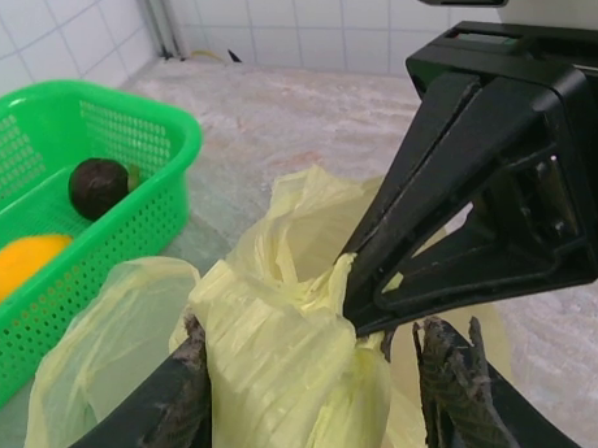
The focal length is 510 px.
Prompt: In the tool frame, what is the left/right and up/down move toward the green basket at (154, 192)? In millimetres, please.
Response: Left by 128 millimetres, down by 123 millimetres.

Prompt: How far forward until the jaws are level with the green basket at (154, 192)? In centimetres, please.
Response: 28 centimetres.

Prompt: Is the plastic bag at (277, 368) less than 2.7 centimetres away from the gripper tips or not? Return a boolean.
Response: True

